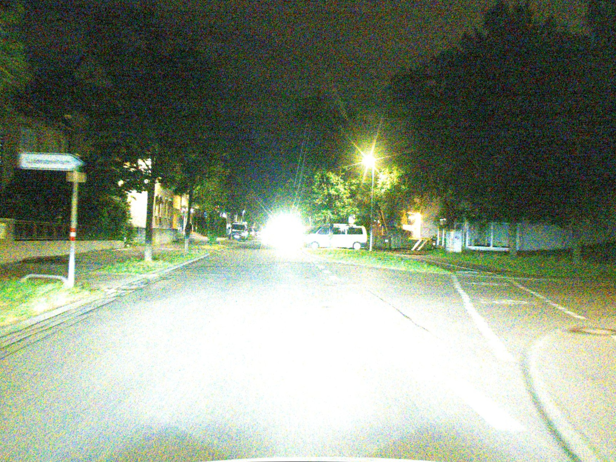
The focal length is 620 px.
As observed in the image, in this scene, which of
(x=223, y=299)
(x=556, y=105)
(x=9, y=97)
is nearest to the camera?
(x=9, y=97)

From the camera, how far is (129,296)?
13789 millimetres

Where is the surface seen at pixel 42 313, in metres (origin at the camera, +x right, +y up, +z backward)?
(-4.36, -1.29, -10.12)

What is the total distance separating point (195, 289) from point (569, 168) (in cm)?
1751

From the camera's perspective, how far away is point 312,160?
164 feet

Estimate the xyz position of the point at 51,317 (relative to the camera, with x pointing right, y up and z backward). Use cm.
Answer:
(-427, -137, -1029)

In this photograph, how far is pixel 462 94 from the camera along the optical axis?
31140 mm

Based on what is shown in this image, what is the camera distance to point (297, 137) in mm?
47637

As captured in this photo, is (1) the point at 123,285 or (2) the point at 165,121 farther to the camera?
(2) the point at 165,121

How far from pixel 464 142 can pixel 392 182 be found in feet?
25.3

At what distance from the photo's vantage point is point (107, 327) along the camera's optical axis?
368 inches

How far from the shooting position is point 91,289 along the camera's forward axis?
14249 mm

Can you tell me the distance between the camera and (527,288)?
1729 centimetres

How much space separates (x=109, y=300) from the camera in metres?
12.9

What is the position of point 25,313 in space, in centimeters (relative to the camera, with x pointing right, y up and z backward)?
(-447, -125, -976)

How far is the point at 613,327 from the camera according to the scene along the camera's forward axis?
9.93 m

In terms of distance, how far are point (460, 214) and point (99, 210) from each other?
82.1 feet

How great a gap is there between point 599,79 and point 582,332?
1771 cm

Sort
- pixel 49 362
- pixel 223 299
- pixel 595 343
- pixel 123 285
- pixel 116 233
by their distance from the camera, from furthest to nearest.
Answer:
pixel 116 233 → pixel 123 285 → pixel 223 299 → pixel 595 343 → pixel 49 362

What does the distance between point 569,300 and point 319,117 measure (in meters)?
31.5

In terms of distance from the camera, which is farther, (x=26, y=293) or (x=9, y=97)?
(x=26, y=293)

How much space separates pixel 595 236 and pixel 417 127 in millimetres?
19641

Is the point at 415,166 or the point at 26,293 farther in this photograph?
the point at 415,166
